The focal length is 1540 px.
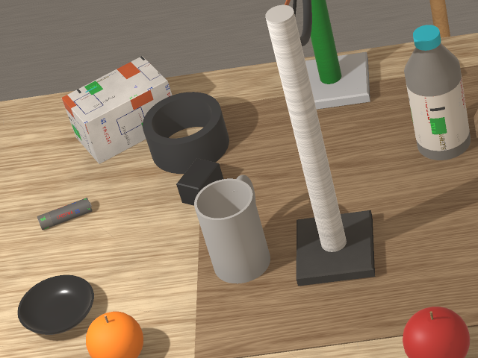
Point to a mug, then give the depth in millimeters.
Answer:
(233, 230), 1679 millimeters

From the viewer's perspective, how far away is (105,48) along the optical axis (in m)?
3.459

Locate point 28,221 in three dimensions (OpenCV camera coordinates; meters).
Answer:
(-0.258, 0.053, 1.891)

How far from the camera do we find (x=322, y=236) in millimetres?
1708

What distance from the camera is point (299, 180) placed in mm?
1840

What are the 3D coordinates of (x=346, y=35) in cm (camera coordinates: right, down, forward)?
(23.0, -30.8, 331.0)

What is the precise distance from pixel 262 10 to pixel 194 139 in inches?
63.67

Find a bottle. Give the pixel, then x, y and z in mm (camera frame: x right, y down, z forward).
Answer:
[436, 97], at (224, -93, 1750)

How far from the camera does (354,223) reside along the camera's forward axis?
68.68 inches

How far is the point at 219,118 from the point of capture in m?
1.883

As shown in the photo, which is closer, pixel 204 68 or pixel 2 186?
pixel 2 186

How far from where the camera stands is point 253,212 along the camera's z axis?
5.540 ft

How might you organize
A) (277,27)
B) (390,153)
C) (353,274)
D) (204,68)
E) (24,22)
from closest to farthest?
(277,27)
(353,274)
(390,153)
(204,68)
(24,22)

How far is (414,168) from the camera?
5.948 ft

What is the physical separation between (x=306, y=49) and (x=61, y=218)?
1517 millimetres

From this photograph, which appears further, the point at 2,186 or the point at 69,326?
the point at 2,186

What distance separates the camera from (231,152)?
6.248 feet

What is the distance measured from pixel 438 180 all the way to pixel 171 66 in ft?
5.352

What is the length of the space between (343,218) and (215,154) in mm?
214
